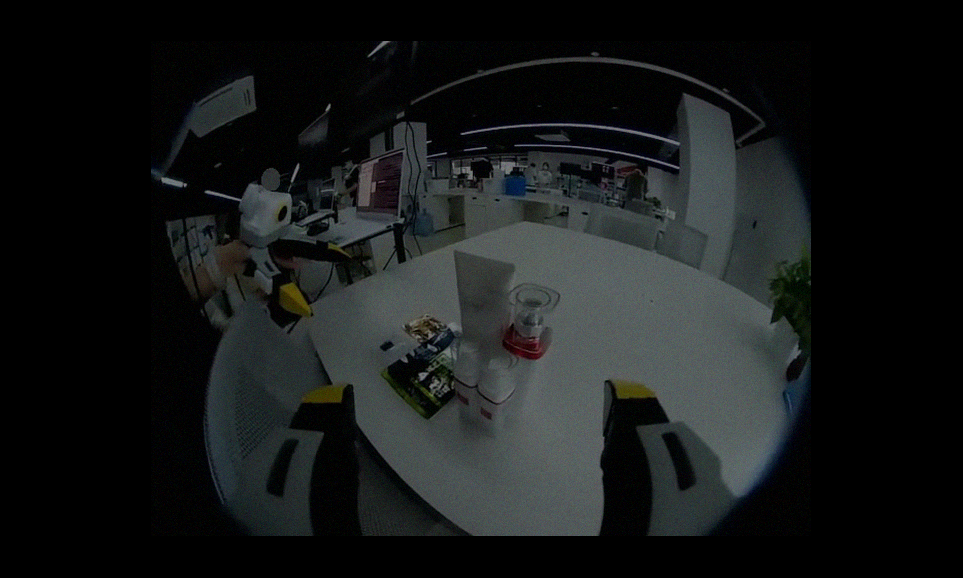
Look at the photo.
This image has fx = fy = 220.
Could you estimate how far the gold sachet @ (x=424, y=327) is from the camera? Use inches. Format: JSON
{"value_in": 15.2}
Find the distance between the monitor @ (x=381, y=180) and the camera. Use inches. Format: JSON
{"value_in": 24.8}
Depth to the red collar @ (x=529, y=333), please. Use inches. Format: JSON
{"value_in": 6.5}
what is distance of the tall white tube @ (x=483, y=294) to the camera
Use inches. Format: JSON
{"value_in": 7.3}
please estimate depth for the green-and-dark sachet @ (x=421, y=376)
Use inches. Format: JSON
{"value_in": 11.1}
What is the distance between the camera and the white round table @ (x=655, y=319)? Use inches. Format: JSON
{"value_in": 14.6}
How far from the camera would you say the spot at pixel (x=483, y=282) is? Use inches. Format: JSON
{"value_in": 7.1}
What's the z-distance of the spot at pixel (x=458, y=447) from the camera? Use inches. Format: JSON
{"value_in": 7.6}
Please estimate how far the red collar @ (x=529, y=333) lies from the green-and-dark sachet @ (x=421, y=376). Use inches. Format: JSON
{"value_in": 7.4}
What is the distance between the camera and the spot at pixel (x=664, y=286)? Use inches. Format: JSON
{"value_in": 19.6}
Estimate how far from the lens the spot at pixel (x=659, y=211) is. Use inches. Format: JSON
{"value_in": 121.3}
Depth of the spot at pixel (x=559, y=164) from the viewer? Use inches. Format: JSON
{"value_in": 179.6}
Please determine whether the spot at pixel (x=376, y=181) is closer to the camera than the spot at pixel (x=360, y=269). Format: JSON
{"value": true}
